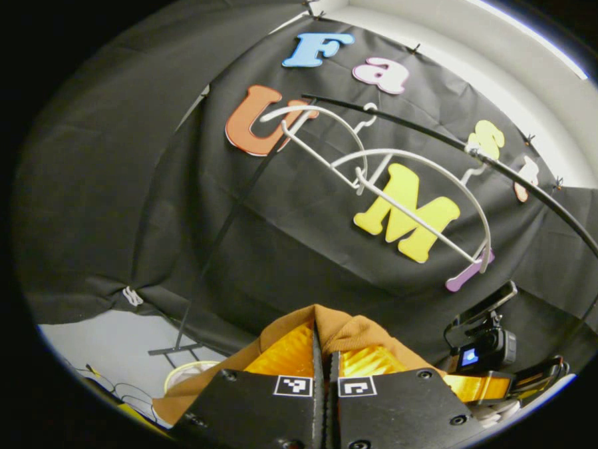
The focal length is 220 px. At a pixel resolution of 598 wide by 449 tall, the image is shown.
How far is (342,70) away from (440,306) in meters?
1.169

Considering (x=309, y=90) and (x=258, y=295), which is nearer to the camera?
(x=309, y=90)

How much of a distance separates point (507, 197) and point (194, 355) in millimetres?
1724

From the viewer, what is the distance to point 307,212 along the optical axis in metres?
0.715

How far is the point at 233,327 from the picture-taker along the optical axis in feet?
2.956

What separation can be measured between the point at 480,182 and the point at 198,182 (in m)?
1.114

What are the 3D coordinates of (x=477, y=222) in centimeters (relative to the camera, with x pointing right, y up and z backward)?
(71.1, 1.4, -63.6)

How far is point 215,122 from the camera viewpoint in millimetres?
676

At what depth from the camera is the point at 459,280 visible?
68.0 centimetres

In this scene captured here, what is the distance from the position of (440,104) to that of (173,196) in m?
1.157

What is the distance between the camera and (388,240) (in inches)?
27.47

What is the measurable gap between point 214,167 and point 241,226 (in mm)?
270

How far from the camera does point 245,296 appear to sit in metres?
0.831

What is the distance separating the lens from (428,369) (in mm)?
56

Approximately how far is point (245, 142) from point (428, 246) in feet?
2.636

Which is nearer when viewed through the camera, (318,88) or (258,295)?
(318,88)

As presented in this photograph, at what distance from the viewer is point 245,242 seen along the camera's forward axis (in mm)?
769

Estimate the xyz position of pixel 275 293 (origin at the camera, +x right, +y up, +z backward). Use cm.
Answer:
(-9.9, -30.9, -80.5)

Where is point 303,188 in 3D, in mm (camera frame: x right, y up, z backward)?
(14, 137, -701)

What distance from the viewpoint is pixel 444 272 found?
69.6 cm
